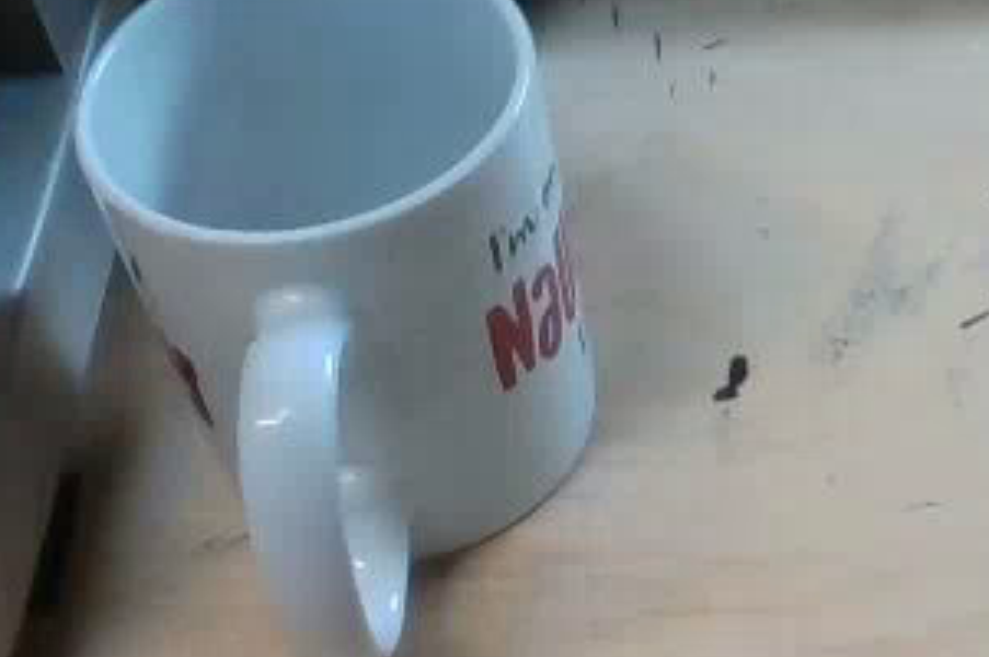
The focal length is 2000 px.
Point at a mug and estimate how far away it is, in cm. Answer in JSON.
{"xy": [310, 129], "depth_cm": 41.4}
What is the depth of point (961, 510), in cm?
41.1
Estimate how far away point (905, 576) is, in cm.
40.1
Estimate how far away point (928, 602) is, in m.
0.397
